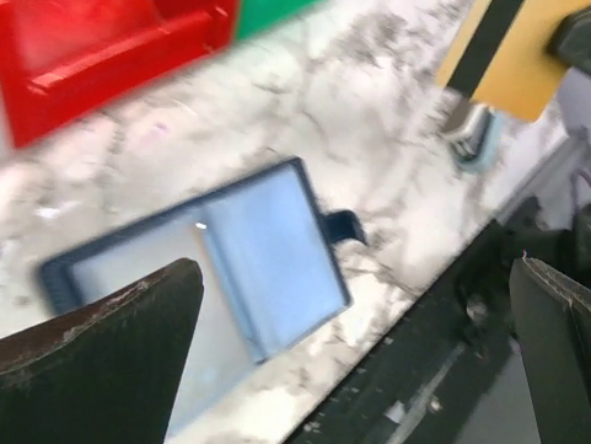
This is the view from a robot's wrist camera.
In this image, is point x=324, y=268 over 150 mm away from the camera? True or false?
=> True
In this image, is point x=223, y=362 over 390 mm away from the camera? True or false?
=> False
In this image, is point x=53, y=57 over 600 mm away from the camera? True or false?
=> False
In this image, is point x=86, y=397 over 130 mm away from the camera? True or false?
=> False
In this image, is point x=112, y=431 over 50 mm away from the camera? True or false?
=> True
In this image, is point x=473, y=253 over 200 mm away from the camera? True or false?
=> True
